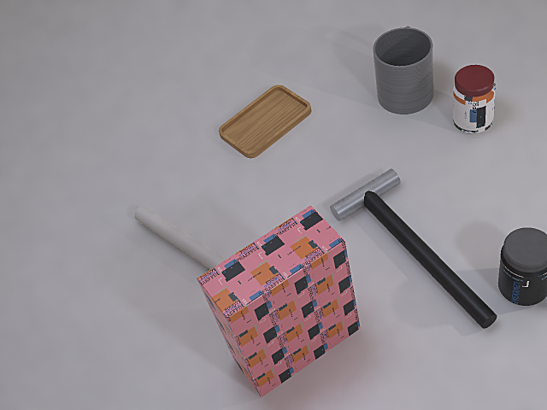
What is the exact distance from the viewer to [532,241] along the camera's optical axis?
3.245ft

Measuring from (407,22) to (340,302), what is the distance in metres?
0.645

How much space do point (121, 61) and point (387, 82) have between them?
0.533 metres

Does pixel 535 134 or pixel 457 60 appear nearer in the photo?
pixel 535 134

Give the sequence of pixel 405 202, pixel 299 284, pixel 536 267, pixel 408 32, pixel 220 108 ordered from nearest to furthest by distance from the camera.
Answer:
pixel 299 284, pixel 536 267, pixel 405 202, pixel 408 32, pixel 220 108

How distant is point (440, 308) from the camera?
3.476ft

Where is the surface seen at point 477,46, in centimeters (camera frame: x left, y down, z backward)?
(-34.7, -27.0, -135.5)

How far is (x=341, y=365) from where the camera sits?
1.034m

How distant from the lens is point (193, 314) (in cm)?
112.1

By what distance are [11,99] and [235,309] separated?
0.818 m

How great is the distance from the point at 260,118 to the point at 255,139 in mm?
48

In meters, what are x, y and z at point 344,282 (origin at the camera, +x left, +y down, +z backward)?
(-0.085, 0.094, -0.961)

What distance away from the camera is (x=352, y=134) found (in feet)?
4.199

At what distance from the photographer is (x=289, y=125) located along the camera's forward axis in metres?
1.301

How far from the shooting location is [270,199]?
1.226 m

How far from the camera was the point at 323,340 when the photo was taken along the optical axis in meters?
1.023

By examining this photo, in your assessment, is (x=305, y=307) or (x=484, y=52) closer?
(x=305, y=307)
